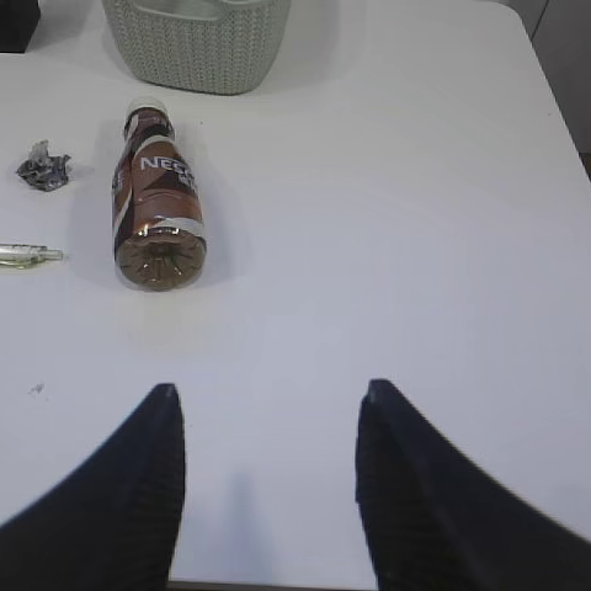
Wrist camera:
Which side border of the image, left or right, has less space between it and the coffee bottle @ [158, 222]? Left
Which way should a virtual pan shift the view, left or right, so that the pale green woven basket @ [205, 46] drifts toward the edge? Right
